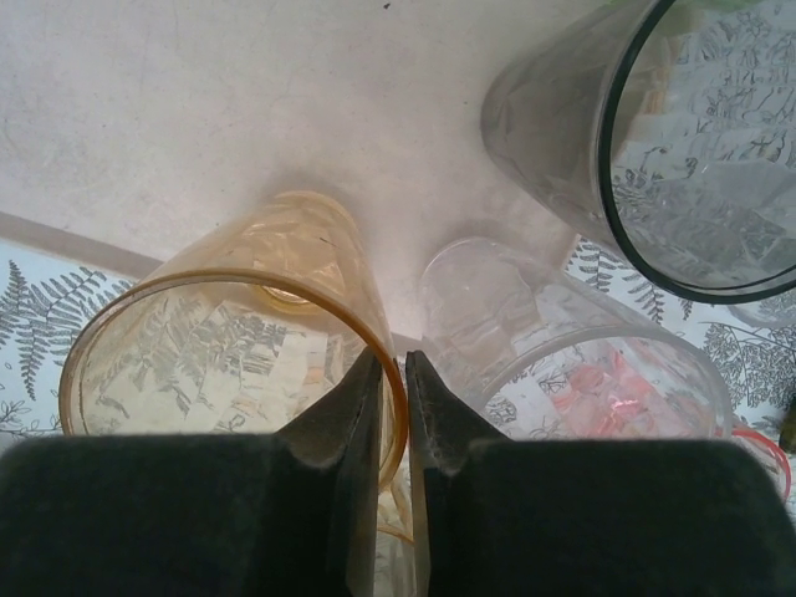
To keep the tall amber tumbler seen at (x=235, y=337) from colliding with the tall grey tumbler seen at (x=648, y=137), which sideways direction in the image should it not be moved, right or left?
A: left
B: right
B
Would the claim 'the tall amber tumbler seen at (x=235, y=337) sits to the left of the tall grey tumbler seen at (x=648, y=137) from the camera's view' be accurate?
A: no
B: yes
B
